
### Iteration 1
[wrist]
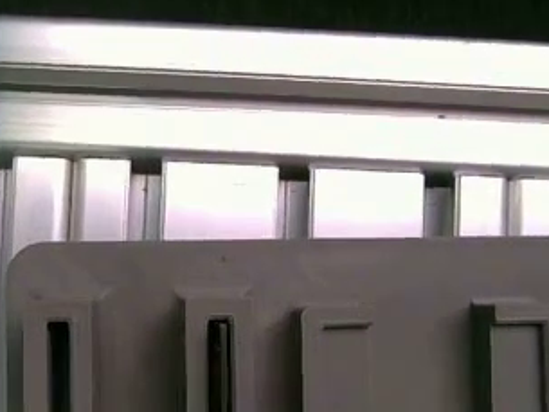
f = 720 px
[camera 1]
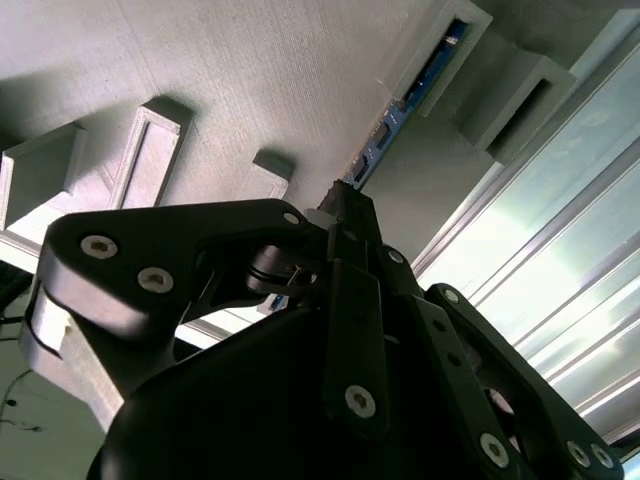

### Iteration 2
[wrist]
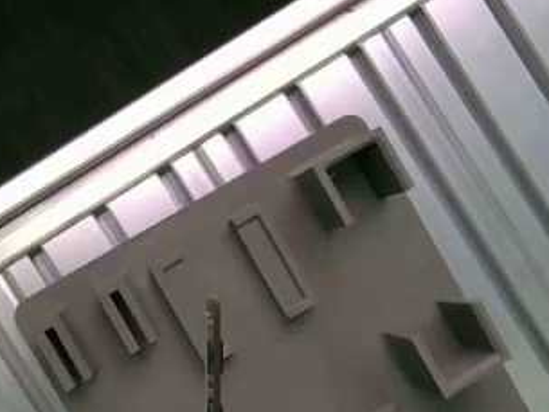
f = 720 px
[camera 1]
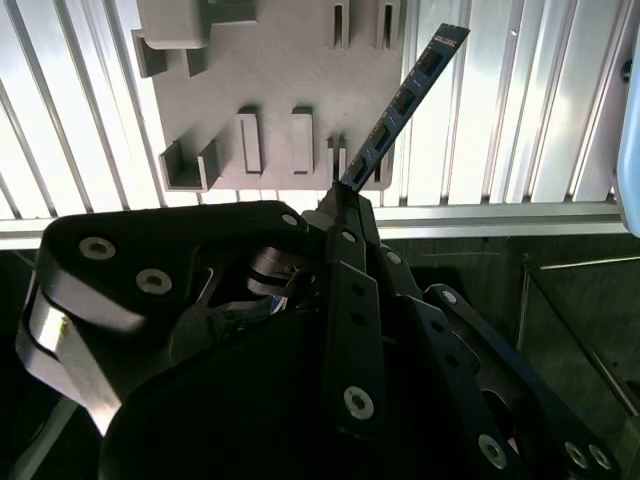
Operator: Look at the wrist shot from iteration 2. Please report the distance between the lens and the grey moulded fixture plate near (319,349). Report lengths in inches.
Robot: 14.5 inches.
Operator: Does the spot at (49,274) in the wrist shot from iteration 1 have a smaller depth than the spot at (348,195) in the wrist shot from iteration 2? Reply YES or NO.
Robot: YES.
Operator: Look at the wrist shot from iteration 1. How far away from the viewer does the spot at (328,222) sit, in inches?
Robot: 7.7 inches.
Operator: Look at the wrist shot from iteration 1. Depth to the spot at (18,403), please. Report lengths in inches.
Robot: 6.8 inches.
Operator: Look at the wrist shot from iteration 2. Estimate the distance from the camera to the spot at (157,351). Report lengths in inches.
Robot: 14.0 inches.
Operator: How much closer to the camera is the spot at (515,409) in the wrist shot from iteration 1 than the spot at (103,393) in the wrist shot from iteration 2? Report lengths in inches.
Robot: 6.5 inches.
